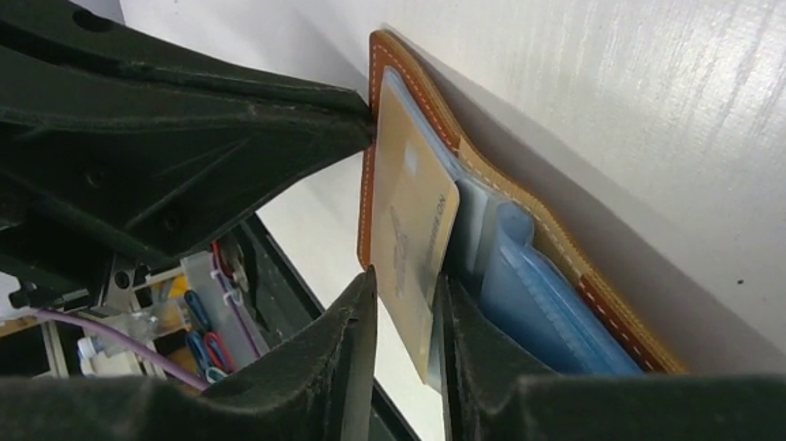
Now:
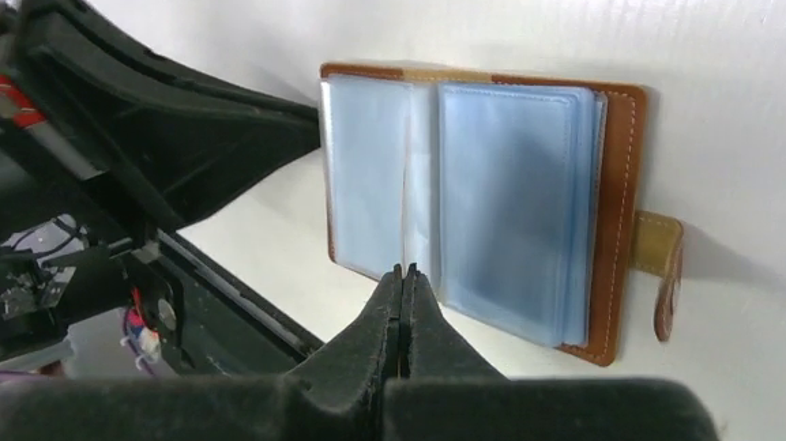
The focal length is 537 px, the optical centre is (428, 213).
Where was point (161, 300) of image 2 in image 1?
[235, 259]
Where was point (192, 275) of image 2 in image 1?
[263, 244]
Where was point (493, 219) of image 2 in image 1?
hidden
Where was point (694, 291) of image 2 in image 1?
out of view
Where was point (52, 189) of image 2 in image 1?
moved
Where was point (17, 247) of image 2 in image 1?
hidden
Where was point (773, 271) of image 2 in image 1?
out of view
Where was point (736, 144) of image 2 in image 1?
out of view
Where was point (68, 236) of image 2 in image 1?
hidden
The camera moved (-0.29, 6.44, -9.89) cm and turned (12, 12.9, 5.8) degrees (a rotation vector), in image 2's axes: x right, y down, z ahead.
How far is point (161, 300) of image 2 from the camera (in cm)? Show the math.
Match in image 1: (235, 259)
Lens distortion: small
With the camera's turn undone = (235, 259) rotated by (-12, -12.9, -5.8) degrees = (83, 419)
Disparity in y = 419 - 300 = 119 px
Pixels from centre = 419 - 213 = 206 px
Depth = (focal length * move down - pixels from centre * move ahead) / disparity = (537 * 6.44 - 206 * (-9.89)) / 119 = (3458.28 - (-2037.34)) / 119 = 5495.62 / 119 = 46.2 cm
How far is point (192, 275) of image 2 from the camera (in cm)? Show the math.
Match in image 1: (263, 244)
Lens distortion: small
With the camera's turn undone = (263, 244) rotated by (-12, -12.9, -5.8) degrees = (119, 396)
Disparity in y = 396 - 275 = 121 px
Pixels from centre = 396 - 213 = 183 px
Depth = (focal length * move down - pixels from centre * move ahead) / disparity = (537 * 6.44 - 183 * (-9.89)) / 121 = (3458.28 - (-1809.87)) / 121 = 5268.15 / 121 = 43.5 cm
